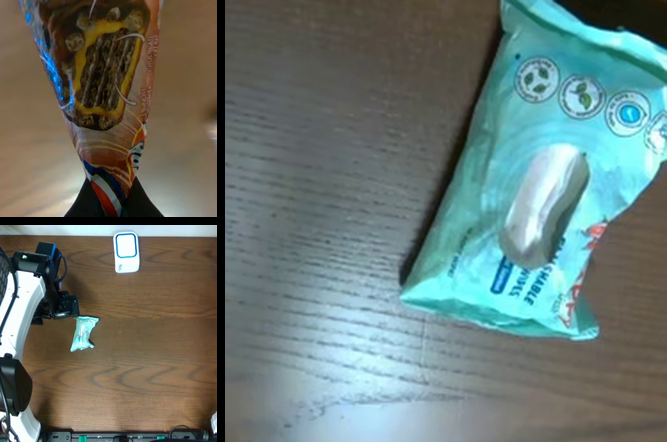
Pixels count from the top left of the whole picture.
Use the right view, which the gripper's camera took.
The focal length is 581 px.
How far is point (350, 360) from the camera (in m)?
0.271
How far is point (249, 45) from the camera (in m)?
0.204
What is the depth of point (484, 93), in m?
0.203
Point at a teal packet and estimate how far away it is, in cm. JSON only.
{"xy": [570, 175], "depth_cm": 18.9}
